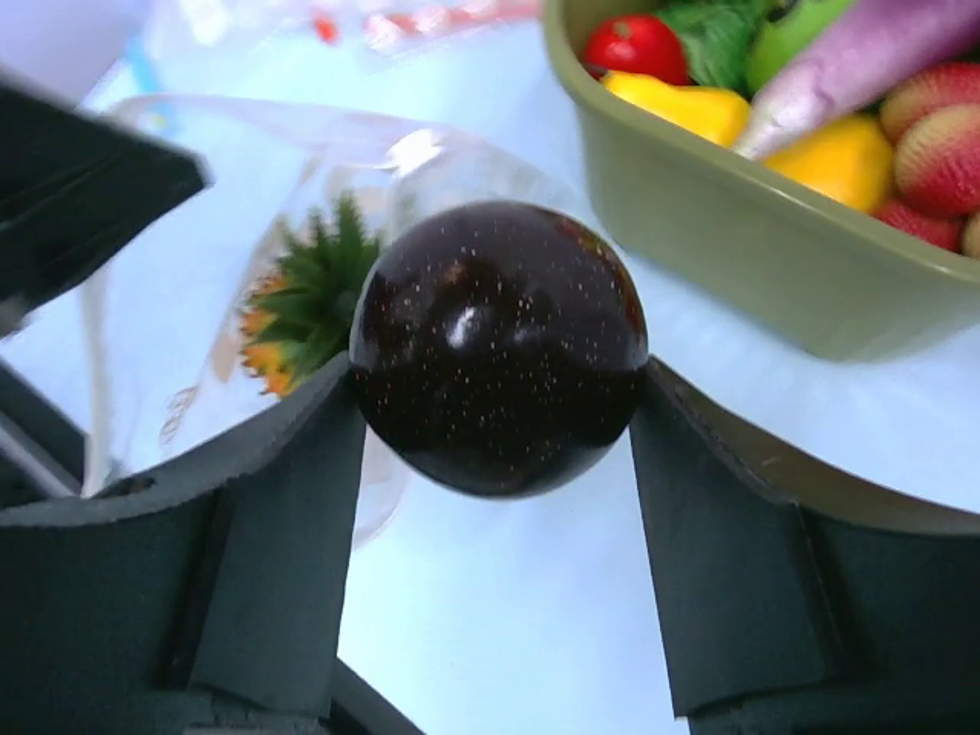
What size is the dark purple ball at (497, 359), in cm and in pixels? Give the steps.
Real size ≈ 6.3 cm
Opposite edges: (479, 495), (519, 203)
Size in pixels = √((519 − 479)² + (495 − 203)²) = 295 px
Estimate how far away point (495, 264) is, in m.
0.117
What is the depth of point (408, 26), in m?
0.596
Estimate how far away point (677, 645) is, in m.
0.107
